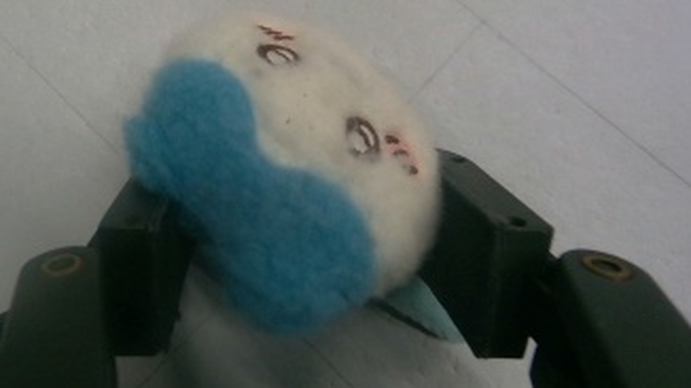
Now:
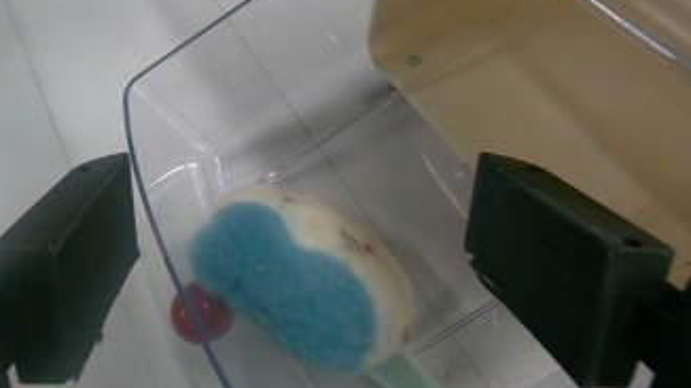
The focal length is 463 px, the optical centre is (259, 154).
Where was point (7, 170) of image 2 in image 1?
out of view
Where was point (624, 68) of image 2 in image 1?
out of view
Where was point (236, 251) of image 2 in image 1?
moved
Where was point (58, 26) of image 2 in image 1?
out of view
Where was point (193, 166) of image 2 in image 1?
out of view
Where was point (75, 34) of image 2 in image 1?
out of view
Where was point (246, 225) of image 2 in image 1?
moved
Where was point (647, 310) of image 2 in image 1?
on the gripper
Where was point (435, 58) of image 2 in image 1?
out of view
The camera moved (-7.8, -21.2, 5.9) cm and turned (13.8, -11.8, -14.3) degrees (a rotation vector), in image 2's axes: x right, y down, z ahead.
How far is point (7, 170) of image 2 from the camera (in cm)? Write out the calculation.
Same point in image 1: out of view, so can't triangulate
Depth ≈ 19.0 cm
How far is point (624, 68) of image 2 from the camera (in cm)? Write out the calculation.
Same point in image 1: out of view, so can't triangulate
Depth ≈ 16.2 cm
